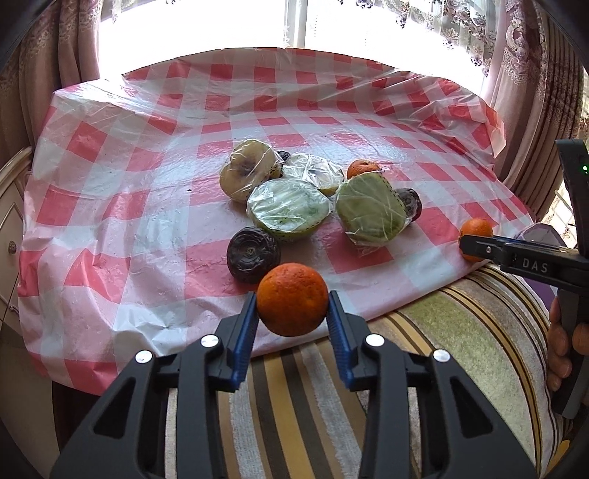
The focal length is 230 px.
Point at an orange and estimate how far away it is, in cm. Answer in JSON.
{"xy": [291, 296], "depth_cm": 9.8}
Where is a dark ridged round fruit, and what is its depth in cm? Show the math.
Pixel: (252, 251)
Edges: (230, 272), (272, 236)
Apparent span = sqrt((272 - 230)^2 + (272 - 236)^2) = 55 px
Real span: about 3.8 cm
Depth = focal length * real span / apparent span = 230 * 3.8 / 55 = 15.9 cm
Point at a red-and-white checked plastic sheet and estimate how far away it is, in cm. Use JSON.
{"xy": [129, 221], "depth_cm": 19.2}
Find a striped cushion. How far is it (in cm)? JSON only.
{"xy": [291, 421], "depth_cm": 9.3}
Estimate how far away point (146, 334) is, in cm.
11.6
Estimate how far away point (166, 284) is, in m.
0.15
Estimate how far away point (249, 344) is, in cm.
8.3
